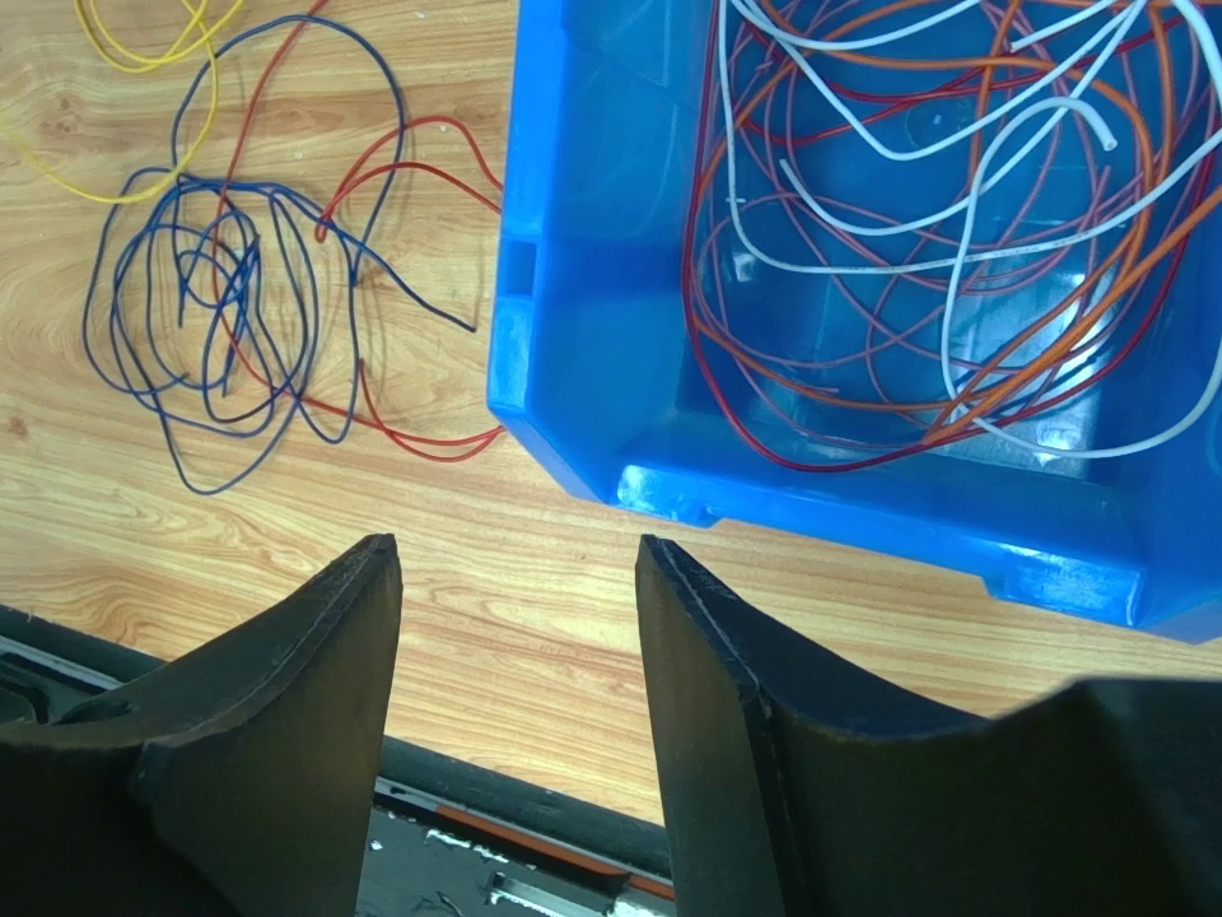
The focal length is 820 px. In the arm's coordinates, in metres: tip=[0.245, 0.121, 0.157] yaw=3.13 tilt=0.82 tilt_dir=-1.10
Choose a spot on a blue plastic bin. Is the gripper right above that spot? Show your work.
Blue plastic bin: pixel (1175, 543)
Going straight down, the gripper lands at: (659, 466)
Offset right in the image ≈ 0.114 m
Offset up in the image ≈ -0.007 m
Image right, in the arm's axes = (cos(yaw), sin(yaw)) = (cos(3.13), sin(3.13)) = (-1.000, 0.012)
Image up, in the arm's axes = (-sin(yaw), cos(yaw)) = (-0.012, -1.000)
Move = offset right × image right + offset up × image up = 0.114 × (-1.000, 0.012) + (-0.007) × (-0.012, -1.000) = (-0.114, 0.008) m
Goal = tip + move = (0.245, 0.121) + (-0.114, 0.008) = (0.131, 0.129) m
Distance to move = √((-0.114)² + 0.008²) = 0.114 m
Lined up (within 0.02 m)? 0.114 ≥ 0.02, so no
